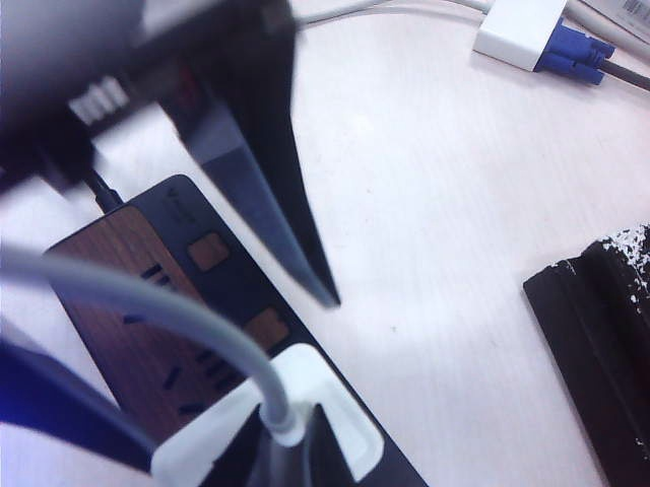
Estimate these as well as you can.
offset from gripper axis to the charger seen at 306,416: right: 4 millimetres, up: 1 millimetre
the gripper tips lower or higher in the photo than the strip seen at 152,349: lower
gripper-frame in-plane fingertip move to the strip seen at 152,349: left: 56 millimetres, down: 39 millimetres
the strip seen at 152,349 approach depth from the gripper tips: 59 millimetres
